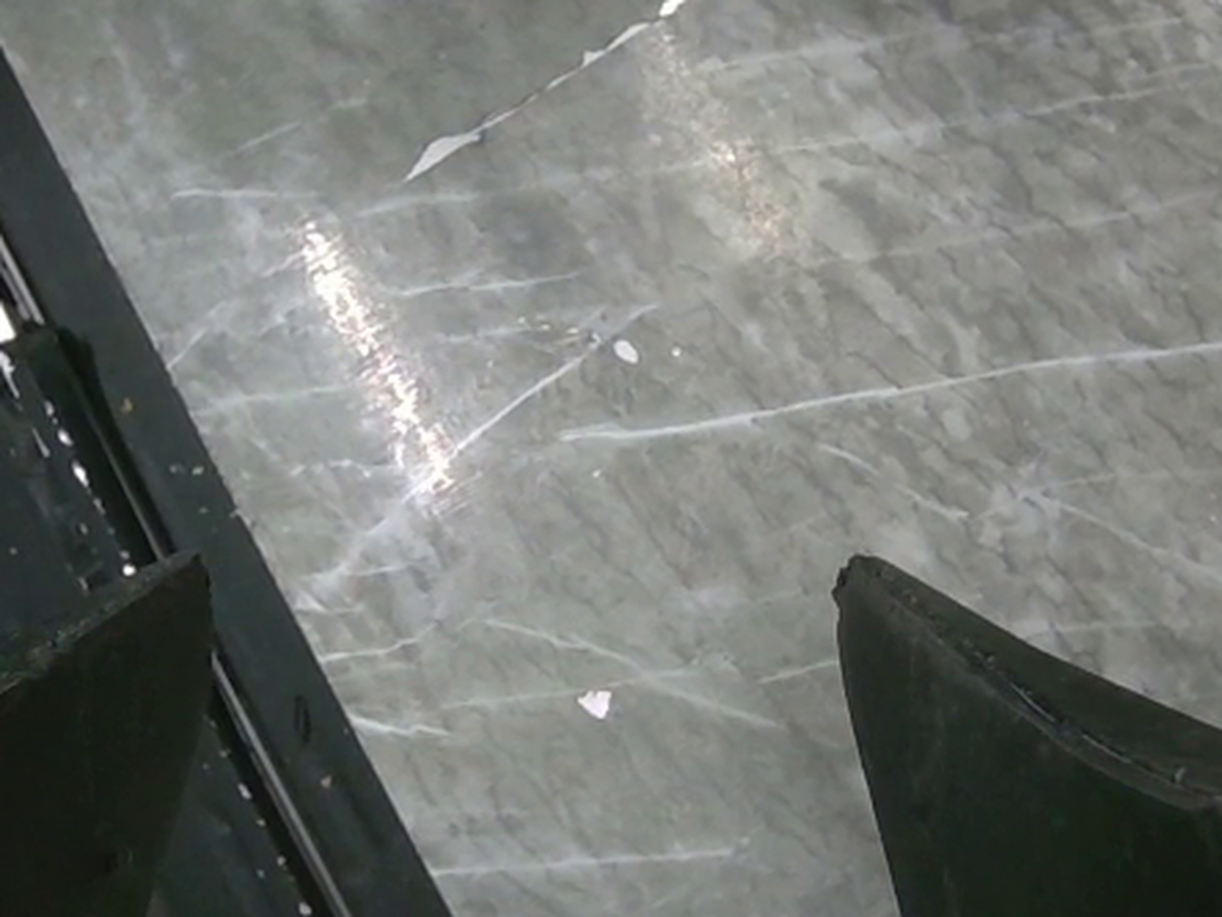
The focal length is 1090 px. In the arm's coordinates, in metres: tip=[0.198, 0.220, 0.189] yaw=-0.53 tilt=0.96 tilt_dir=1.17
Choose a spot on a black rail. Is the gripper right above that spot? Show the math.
Black rail: pixel (72, 483)
Spot straight below the gripper: (664, 551)
Error right in the image ≈ -0.197 m
Error up in the image ≈ 0.021 m
Image right, in the arm's axes = (cos(yaw), sin(yaw)) = (cos(-0.53), sin(-0.53)) = (0.863, -0.506)
Image up, in the arm's axes = (-sin(yaw), cos(yaw)) = (0.506, 0.863)
Move = error right × image right + error up × image up = -0.197 × (0.863, -0.506) + 0.021 × (0.506, 0.863) = (-0.159, 0.118) m
Target = tip + move = (0.198, 0.220) + (-0.159, 0.118) = (0.039, 0.338) m
Distance to move = √((-0.159)² + 0.118²) = 0.198 m
Lined up (within 0.02 m)? 0.198 ≥ 0.02, so no
